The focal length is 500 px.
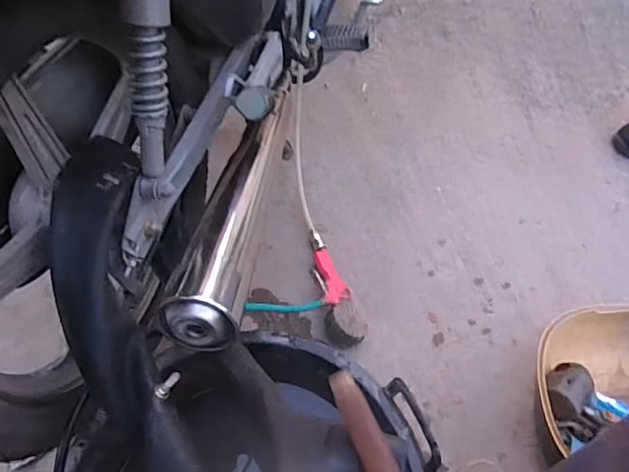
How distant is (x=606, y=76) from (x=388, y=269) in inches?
34.01

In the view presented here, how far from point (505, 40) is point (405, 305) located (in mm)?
907

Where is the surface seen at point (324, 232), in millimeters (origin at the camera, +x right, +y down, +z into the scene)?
(21, -7, 992)

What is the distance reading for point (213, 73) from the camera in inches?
30.24

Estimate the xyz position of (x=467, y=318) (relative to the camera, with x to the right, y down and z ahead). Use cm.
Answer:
(27.2, 14.7, 88.5)

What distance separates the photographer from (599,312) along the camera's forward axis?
2.494 feet

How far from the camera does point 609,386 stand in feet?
2.593

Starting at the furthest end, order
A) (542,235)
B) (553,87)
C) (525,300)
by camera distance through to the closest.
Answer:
1. (553,87)
2. (542,235)
3. (525,300)

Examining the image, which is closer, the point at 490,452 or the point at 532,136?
the point at 490,452

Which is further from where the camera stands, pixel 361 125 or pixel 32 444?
pixel 361 125

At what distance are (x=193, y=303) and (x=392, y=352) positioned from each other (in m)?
0.454

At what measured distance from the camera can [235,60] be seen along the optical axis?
0.776 meters

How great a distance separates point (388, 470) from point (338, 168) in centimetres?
87.2

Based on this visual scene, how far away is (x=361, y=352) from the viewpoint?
2.788 ft

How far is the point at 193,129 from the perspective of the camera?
2.198 feet

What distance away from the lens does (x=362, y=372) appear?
0.677m

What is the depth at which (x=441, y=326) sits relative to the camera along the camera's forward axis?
88.1 centimetres

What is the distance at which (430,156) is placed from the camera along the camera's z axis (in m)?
1.135

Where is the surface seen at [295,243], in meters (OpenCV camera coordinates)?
(-0.038, 0.015, 0.991)

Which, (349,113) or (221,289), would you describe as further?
(349,113)

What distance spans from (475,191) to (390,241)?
23.6 cm

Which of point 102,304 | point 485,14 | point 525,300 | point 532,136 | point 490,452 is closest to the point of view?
point 102,304
